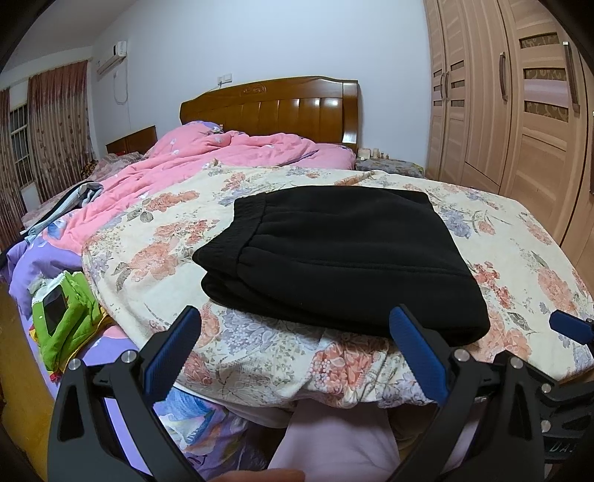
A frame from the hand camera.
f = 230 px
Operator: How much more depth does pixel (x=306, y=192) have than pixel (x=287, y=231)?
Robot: 2.8 in
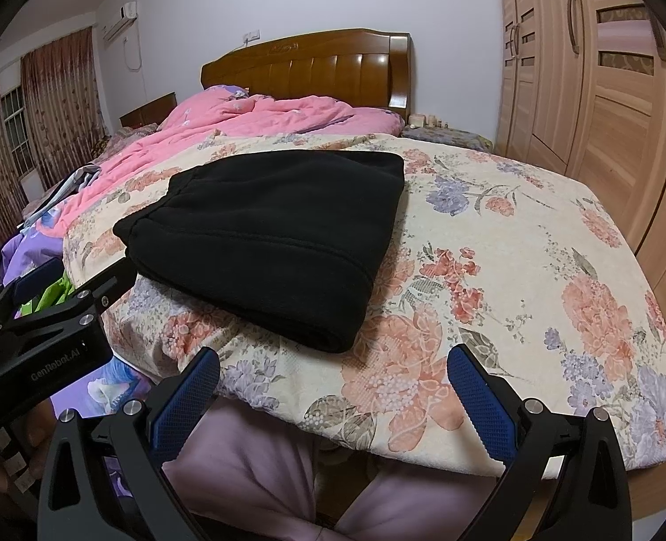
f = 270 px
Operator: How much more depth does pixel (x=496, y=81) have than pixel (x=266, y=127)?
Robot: 6.3 in
